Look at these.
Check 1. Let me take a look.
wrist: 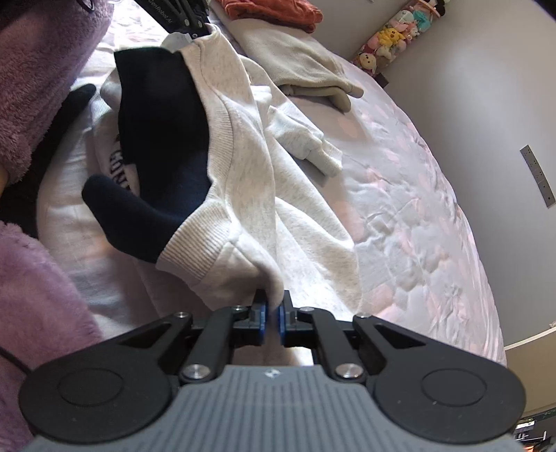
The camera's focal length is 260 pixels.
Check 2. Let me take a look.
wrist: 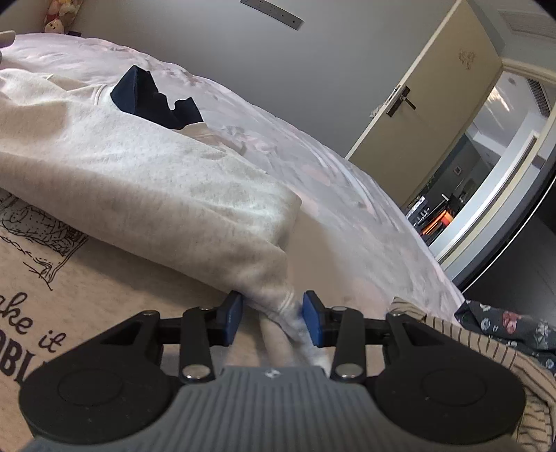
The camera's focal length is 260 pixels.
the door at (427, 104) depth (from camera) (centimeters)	145.7
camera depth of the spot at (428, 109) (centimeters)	148.2
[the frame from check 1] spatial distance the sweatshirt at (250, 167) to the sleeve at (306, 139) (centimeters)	23.2
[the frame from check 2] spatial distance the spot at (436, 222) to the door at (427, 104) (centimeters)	194.0
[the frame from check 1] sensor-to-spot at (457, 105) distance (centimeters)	138.3
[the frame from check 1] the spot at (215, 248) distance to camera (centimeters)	12.5
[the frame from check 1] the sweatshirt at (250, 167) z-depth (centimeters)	17.1
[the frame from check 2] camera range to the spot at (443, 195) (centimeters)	387.3
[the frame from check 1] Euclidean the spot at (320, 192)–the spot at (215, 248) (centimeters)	30.9
